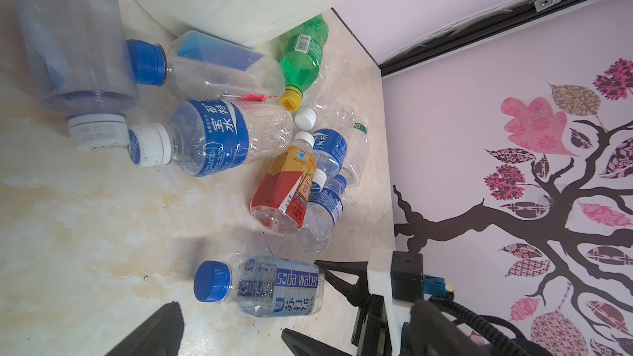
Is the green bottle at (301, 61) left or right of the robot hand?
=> Right.
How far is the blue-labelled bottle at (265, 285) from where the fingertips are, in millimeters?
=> ~154 mm.
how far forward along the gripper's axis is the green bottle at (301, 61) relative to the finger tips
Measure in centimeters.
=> ~31.3 cm.
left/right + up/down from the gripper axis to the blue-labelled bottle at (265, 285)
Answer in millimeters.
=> 27 mm left, then 107 mm down.
